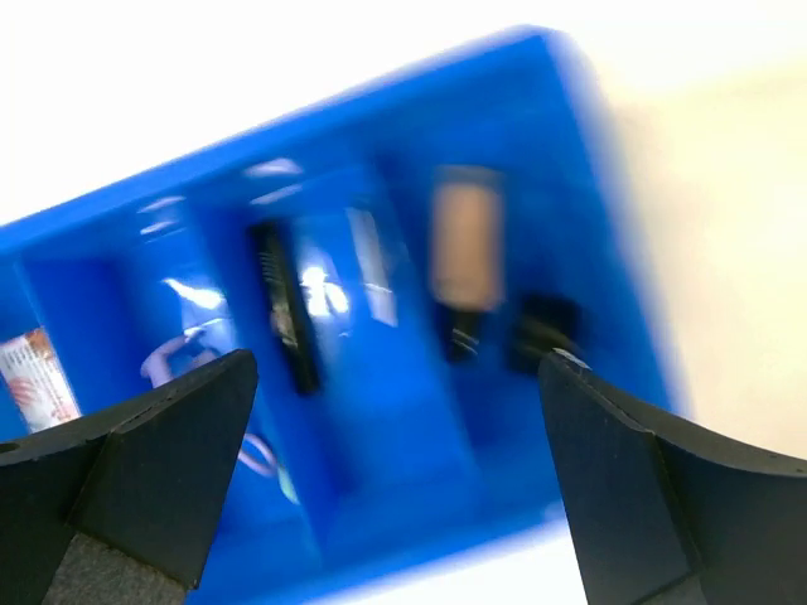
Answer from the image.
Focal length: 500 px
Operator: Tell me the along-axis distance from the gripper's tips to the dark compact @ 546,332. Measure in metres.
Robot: 0.060 metres
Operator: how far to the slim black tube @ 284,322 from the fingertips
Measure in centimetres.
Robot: 14.2 centimetres
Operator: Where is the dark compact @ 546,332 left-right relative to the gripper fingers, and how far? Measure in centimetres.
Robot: Right by 6.9 centimetres
